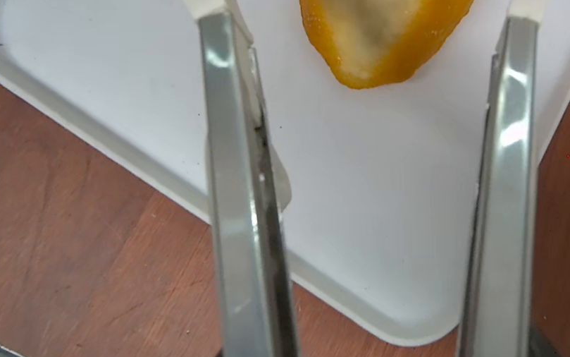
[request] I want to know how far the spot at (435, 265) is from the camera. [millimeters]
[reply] 244 mm
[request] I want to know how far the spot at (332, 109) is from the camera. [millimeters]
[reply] 242 mm
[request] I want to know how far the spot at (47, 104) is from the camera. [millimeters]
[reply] 238 mm
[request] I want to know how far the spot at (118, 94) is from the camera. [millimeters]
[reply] 241 mm
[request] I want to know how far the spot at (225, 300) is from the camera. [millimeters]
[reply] 81 mm
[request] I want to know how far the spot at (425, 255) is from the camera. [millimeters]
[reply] 244 mm
